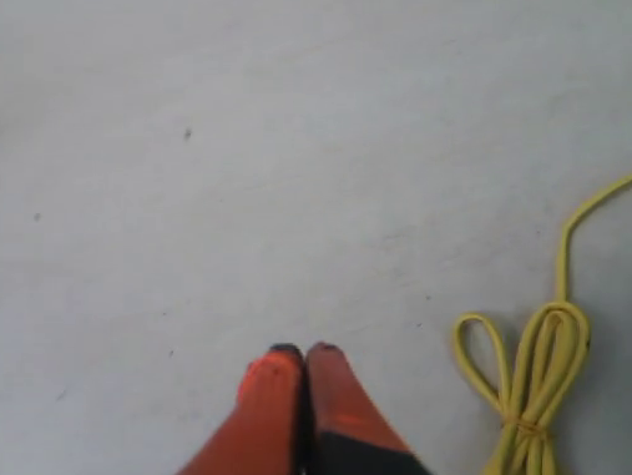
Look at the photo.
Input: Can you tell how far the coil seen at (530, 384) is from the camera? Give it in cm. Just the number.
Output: 27.5
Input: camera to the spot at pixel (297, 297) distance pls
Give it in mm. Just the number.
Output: 294
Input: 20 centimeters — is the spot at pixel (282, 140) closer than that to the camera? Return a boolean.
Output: False
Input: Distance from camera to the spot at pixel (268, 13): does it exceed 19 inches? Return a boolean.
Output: False
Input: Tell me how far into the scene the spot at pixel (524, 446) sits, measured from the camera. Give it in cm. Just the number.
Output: 26.0
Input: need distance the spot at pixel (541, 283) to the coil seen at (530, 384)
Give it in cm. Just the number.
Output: 5.2
